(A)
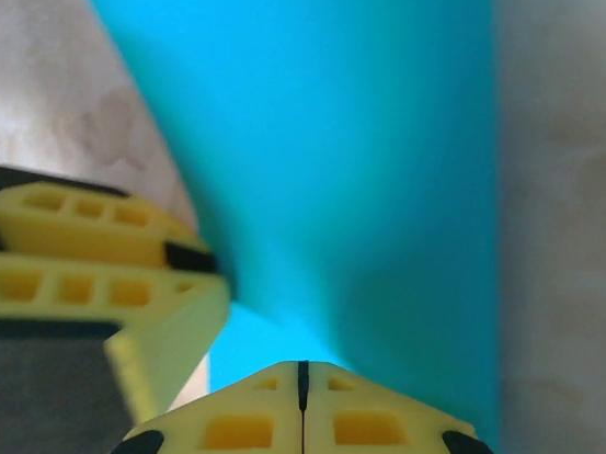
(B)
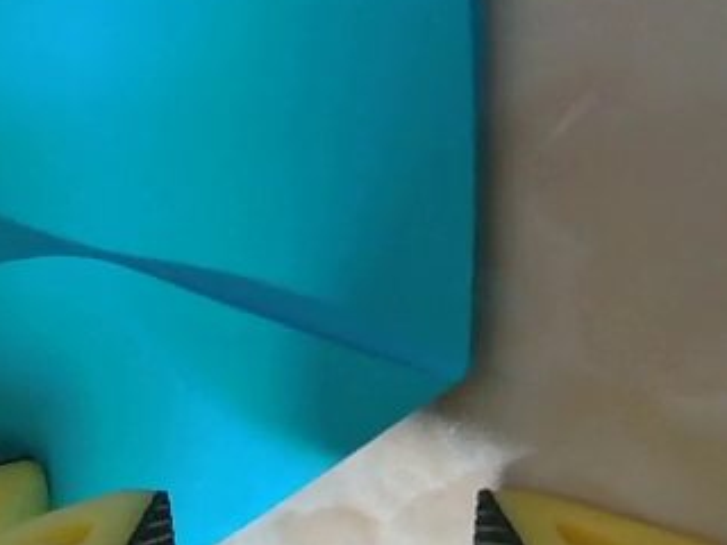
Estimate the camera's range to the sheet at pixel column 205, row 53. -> 9.8 cm
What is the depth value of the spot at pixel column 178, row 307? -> 11.7 cm
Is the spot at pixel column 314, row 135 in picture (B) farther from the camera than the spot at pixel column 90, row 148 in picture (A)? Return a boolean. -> False
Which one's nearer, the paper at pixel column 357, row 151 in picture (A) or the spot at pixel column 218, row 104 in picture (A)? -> The paper at pixel column 357, row 151 in picture (A)
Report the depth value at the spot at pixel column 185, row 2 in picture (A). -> 11.2 cm
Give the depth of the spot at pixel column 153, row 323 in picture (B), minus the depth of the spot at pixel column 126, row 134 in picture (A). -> -3.0 cm
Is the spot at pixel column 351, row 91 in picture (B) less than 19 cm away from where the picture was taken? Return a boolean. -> True
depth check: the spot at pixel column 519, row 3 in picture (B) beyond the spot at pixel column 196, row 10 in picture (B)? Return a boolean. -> False
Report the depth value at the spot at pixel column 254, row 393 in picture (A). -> 7.6 cm
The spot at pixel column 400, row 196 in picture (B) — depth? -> 8.8 cm
